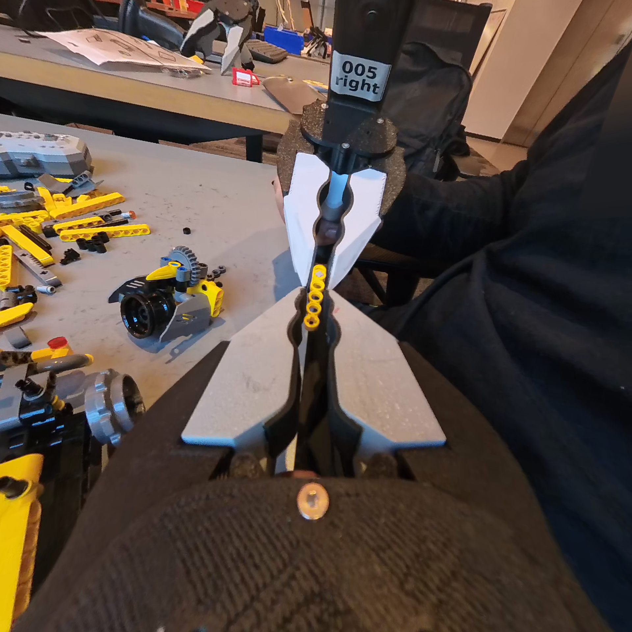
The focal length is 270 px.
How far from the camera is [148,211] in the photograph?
0.304 meters

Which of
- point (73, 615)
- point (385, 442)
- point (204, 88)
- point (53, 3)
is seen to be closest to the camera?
point (73, 615)

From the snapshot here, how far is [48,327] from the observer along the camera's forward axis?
0.183 m

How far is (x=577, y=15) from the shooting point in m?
3.435

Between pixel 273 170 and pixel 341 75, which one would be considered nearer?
pixel 341 75

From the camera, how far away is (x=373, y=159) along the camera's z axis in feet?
0.629

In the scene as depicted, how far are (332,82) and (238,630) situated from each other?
0.266 metres

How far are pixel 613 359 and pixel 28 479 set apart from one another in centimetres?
24.6

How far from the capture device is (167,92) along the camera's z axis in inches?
15.94

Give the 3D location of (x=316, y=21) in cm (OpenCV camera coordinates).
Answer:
(0.2, -443.4, 399.8)

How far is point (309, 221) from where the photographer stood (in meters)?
0.164

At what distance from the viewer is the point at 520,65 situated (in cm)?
370.0

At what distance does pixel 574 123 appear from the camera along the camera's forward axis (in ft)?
0.644

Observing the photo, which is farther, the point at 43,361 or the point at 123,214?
the point at 123,214

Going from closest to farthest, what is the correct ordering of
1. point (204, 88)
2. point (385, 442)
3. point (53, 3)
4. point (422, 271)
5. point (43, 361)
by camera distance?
point (385, 442) < point (43, 361) < point (422, 271) < point (204, 88) < point (53, 3)

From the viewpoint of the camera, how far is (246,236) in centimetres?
30.1

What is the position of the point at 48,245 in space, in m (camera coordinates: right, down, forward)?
(-0.236, -0.062, 0.233)

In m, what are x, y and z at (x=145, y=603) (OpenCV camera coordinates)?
(-0.025, 0.042, 0.039)

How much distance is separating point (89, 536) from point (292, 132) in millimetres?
227

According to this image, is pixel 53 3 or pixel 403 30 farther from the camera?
pixel 53 3

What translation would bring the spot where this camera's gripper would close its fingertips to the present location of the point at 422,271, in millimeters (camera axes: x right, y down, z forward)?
(155, -50, 232)

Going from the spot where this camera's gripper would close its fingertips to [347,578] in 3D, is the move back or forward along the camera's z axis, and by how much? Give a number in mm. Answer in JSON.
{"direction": "back", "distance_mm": 111}

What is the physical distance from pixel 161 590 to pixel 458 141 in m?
1.211

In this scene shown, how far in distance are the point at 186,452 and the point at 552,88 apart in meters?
6.151

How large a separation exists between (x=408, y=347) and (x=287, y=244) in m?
0.239

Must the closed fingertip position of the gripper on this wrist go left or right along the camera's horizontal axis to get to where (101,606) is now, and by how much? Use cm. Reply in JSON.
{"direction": "left", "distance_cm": 3.1}

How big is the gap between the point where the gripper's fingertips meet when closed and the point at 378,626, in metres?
0.129
